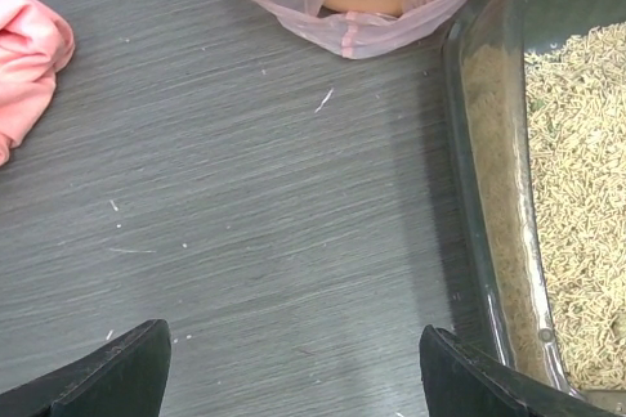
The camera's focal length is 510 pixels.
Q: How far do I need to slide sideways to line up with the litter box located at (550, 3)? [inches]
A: Right: 7.2 inches
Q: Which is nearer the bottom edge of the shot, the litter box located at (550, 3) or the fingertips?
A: The fingertips
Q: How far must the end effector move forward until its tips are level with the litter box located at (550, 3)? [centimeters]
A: Approximately 30.1 centimeters
